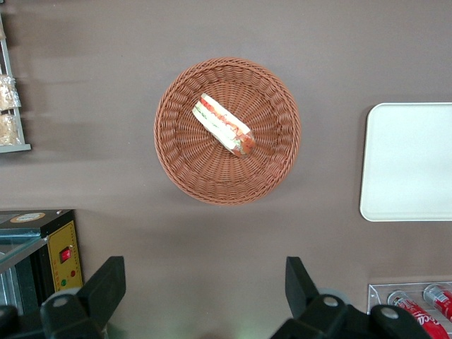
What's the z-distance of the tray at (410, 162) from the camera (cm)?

approx. 60.9 cm

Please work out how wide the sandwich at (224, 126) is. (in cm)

approx. 5.1 cm

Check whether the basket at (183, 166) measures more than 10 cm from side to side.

yes

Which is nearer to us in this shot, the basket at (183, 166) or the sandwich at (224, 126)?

the sandwich

